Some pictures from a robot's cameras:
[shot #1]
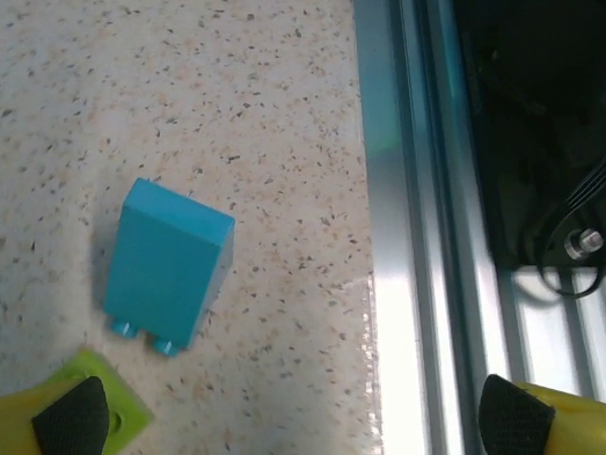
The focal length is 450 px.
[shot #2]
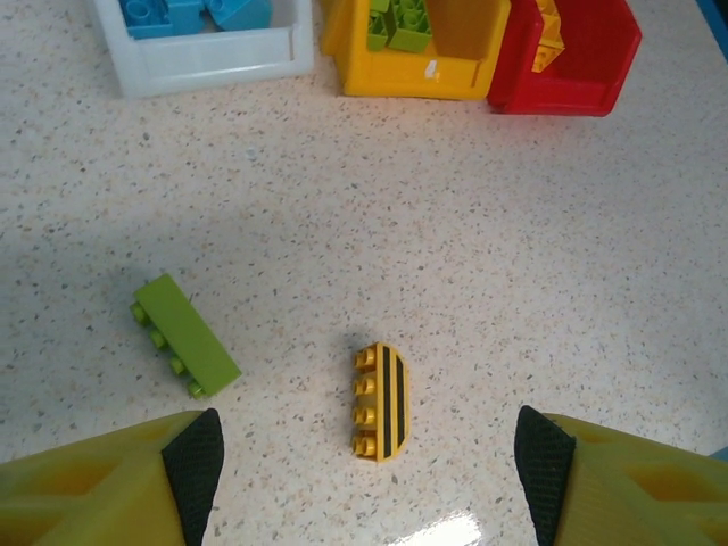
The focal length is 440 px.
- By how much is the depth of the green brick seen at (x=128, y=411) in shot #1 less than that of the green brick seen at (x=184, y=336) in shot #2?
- 7.9cm
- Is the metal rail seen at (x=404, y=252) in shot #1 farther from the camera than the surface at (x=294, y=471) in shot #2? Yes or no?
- no
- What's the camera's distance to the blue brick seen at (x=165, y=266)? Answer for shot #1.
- approx. 13.4cm
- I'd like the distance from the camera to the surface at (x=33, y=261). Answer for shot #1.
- approx. 16.3cm
